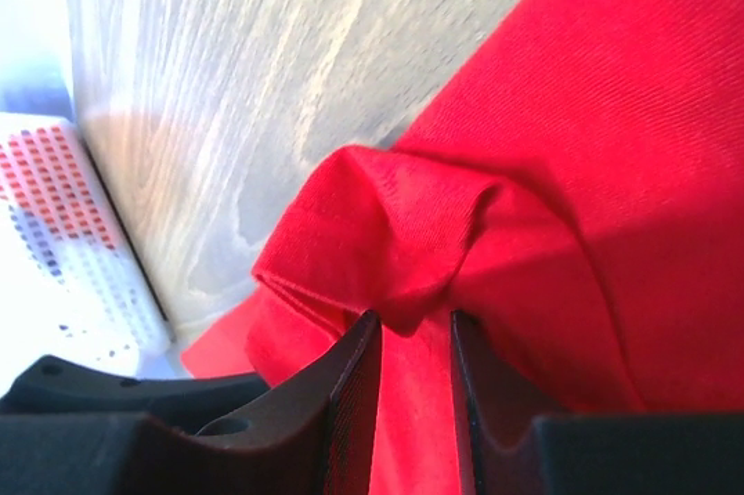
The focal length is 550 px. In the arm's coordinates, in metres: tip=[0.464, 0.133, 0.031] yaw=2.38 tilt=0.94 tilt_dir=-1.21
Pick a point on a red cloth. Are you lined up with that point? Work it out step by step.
Red cloth: pixel (635, 185)
Spot straight below the gripper: (413, 323)
Gap right in the picture: about 0.054 m
Gap up in the picture: about 0.055 m
Picture right, in the arm's axes = (cos(yaw), sin(yaw)) = (cos(2.38), sin(2.38)) = (-0.724, 0.690)
Picture up, in the arm's axes = (-sin(yaw), cos(yaw)) = (-0.690, -0.724)
Move = gap right * picture right + gap up * picture up = 0.054 * (-0.724, 0.690) + 0.055 * (-0.690, -0.724) = (-0.077, -0.003) m
Target = tip + move = (0.464, 0.133) + (-0.077, -0.003) = (0.387, 0.130) m
Length of the move = sqrt((-0.077)^2 + (-0.003)^2) = 0.077 m
Lined up (within 0.02 m)? 0.077 >= 0.02, so no
